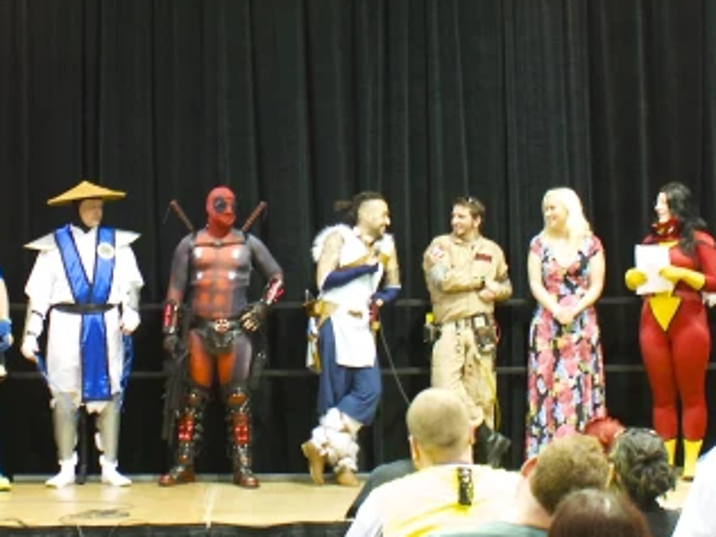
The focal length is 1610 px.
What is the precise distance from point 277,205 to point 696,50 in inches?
97.0

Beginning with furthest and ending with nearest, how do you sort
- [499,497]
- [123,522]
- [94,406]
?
[94,406] → [123,522] → [499,497]

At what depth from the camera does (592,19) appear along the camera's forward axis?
9225 millimetres

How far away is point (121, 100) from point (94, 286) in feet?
5.28

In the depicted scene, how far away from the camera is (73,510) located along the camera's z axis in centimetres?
658

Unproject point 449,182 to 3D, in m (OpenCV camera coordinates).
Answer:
(0.51, -0.48, 9.16)

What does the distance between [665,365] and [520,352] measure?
1061 millimetres

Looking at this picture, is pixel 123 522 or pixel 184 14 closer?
pixel 123 522

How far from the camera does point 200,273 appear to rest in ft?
26.1

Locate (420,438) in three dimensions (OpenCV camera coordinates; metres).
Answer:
(0.13, 0.37, 3.47)

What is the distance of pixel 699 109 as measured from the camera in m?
9.17

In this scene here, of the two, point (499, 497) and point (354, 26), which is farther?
point (354, 26)

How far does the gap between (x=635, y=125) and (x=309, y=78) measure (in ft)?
6.01

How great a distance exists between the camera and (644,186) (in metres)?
9.03

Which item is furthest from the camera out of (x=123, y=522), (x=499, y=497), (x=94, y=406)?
(x=94, y=406)

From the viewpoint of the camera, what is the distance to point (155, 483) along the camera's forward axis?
802 cm

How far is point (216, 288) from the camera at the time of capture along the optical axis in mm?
7884

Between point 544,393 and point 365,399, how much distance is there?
0.90m

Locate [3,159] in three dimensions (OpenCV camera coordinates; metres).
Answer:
(-2.00, -0.62, 9.01)

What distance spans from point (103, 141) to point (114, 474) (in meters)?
2.14

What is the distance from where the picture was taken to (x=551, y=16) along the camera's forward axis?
9134 millimetres

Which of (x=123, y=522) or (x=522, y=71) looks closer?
(x=123, y=522)

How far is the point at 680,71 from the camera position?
9183mm
